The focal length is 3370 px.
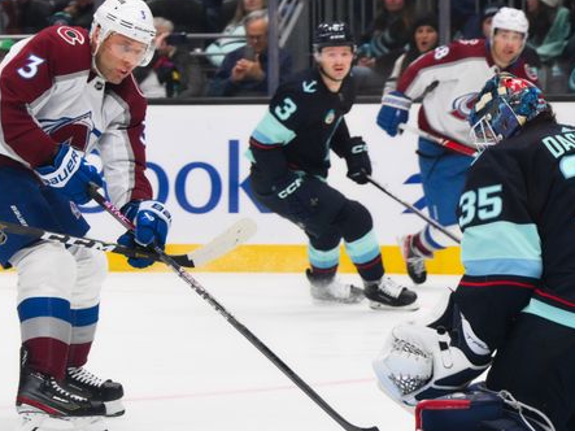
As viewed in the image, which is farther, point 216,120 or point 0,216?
point 216,120

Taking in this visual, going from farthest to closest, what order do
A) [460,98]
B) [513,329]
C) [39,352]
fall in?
[460,98] → [39,352] → [513,329]

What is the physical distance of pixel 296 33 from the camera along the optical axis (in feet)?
56.4

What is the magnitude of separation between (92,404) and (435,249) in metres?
7.08

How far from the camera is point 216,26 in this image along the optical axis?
17.5 meters

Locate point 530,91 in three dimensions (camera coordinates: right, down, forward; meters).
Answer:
(0.48, -0.24, 6.61)

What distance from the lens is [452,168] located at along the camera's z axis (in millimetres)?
14483

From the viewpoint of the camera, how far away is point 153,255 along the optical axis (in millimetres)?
8079

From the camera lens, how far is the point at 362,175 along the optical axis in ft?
45.0

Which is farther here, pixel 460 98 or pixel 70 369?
pixel 460 98

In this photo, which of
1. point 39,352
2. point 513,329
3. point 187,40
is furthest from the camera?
point 187,40

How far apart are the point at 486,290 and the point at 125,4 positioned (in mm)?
2036

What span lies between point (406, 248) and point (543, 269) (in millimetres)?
8630

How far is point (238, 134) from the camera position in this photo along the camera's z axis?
53.4ft

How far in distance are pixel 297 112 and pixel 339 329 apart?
4.21 feet

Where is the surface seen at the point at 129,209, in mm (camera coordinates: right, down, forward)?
(-401, -15, 8550)

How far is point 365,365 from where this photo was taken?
10.3 metres

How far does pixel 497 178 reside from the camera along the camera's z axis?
6263 millimetres

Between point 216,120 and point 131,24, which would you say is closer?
point 131,24

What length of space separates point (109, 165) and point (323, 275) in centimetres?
530

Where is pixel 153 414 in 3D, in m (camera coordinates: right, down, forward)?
(-0.34, 0.50, 8.54)

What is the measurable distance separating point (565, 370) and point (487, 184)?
15.0 inches

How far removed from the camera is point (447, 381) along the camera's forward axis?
256 inches
